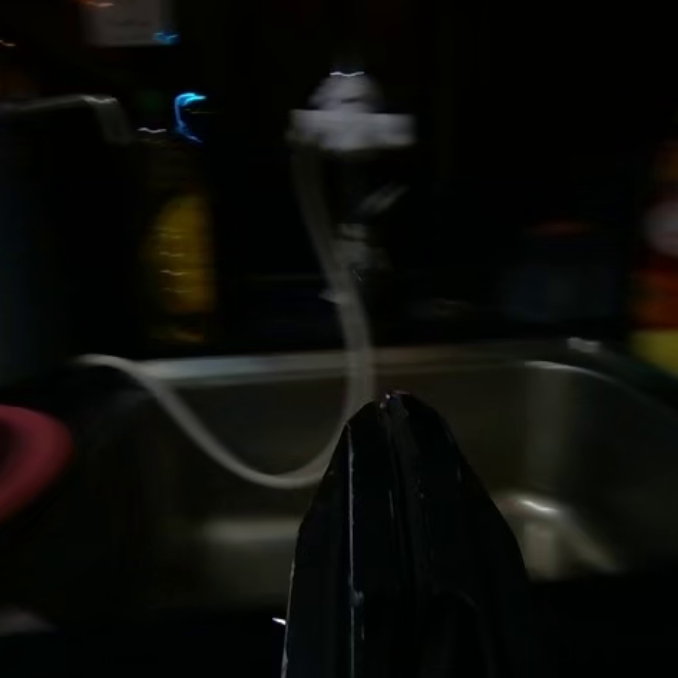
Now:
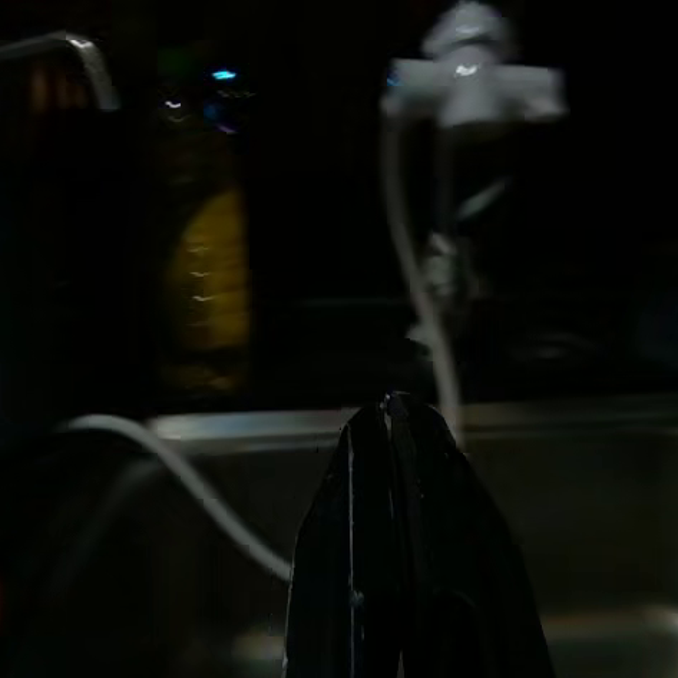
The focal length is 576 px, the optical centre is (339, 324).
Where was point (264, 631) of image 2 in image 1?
[229, 521]
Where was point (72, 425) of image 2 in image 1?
[80, 360]
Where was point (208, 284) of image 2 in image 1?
[183, 262]
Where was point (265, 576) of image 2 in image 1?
[229, 478]
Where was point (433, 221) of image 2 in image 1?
[342, 215]
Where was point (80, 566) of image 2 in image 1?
[100, 449]
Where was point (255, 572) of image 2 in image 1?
[221, 474]
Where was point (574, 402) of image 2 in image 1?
[454, 346]
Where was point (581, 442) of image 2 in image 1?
[458, 374]
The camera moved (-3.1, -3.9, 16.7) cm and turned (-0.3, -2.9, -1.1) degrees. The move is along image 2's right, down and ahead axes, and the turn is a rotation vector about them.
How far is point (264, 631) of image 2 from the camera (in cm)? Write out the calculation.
Match in image 1: (229, 521)
Lens distortion: small
With the camera's turn undone = (229, 521) rotated by (0.3, 2.9, 1.1) degrees = (255, 514)
Parallax in y = 514 - 631 = -117 px
Pixels from centre = 514 - 324 = 190 px
Depth = (focal length * move down - pixels from centre * move ahead) / parallax = (576 * (-3.9) - 190 * 16.7) / (-117) = (-2246.4 - 3173) / (-117) = -5419.4 / (-117) = 46.3 cm
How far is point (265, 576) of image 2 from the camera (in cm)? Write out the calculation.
Match in image 1: (229, 478)
Lens distortion: small
With the camera's turn undone = (229, 478) rotated by (0.3, 2.9, 1.1) degrees = (256, 472)
Parallax in y = 472 - 576 = -104 px
Pixels from centre = 472 - 324 = 148 px
Depth = (focal length * move down - pixels from centre * move ahead) / parallax = (576 * (-3.9) - 148 * 16.7) / (-104) = (-2246.4 - 2471.6) / (-104) = -4718 / (-104) = 45.4 cm
